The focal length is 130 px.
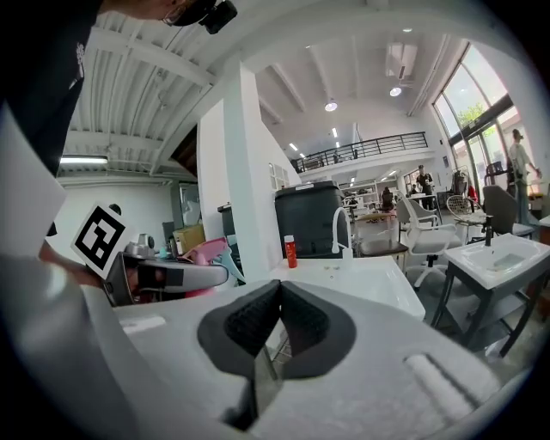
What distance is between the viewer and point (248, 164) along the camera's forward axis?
773mm

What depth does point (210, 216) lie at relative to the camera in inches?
58.95

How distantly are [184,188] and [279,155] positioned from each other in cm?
228.4

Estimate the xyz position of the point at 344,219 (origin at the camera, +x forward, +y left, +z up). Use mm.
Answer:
(942, -522, -12)

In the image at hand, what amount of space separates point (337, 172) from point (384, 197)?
2.198 metres

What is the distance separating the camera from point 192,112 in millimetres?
1253

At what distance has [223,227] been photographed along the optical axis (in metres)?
1.409

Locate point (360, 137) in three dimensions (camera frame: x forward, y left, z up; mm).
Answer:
(4594, -3676, 3568)

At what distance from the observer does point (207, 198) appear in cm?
149.3

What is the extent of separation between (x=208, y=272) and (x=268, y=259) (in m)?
0.729

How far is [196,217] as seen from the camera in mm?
2140

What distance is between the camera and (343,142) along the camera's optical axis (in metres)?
5.198

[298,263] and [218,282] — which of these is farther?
[298,263]

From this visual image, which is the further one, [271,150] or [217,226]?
[271,150]

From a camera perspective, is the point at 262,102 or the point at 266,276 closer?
the point at 266,276

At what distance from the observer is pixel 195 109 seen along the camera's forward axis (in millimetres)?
1231

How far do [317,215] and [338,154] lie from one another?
5.882 metres

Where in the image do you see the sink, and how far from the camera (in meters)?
[379,279], 0.491 meters
